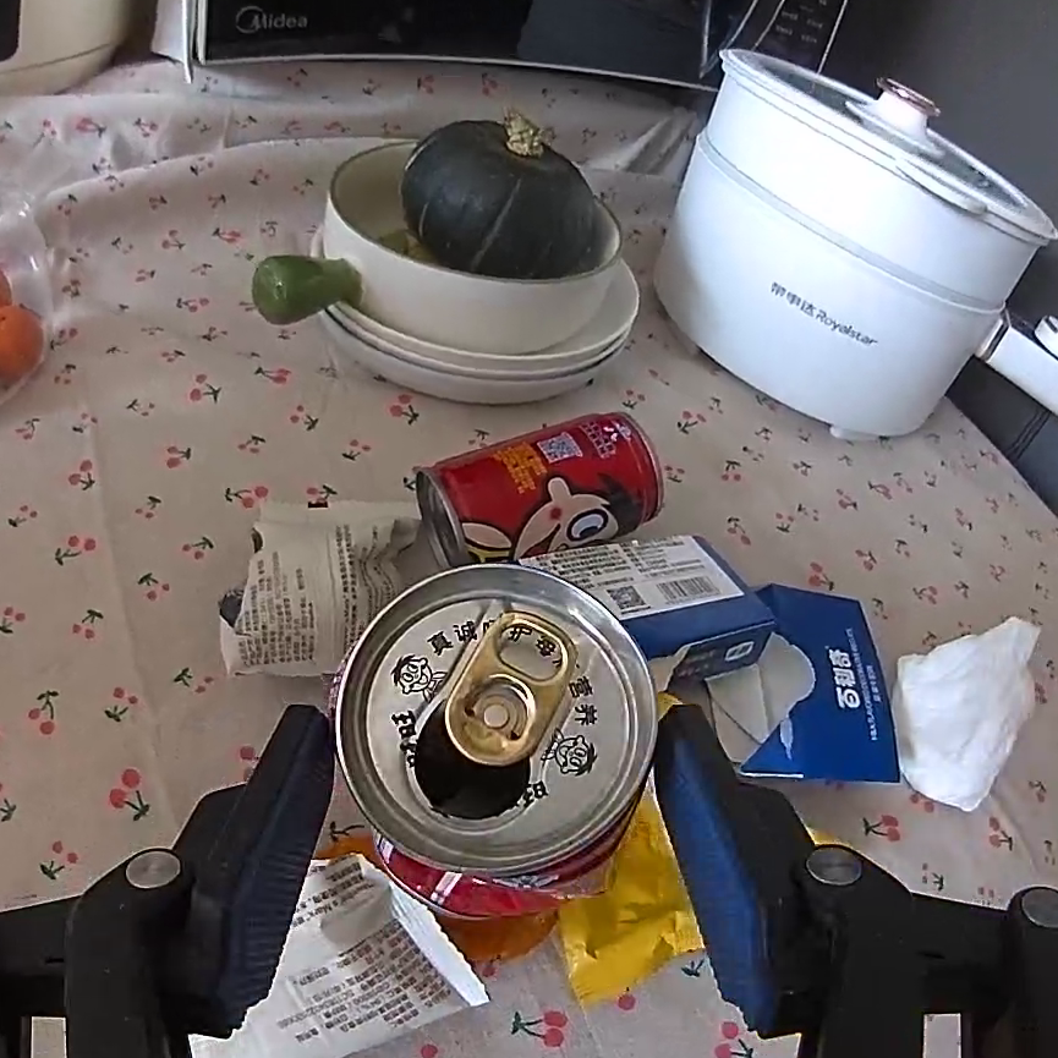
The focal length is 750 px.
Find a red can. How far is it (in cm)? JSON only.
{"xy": [585, 481], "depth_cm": 27.6}
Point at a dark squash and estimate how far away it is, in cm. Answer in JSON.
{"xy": [491, 198], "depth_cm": 32.1}
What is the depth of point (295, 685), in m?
0.25
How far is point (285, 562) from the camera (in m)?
0.25
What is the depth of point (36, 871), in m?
0.19
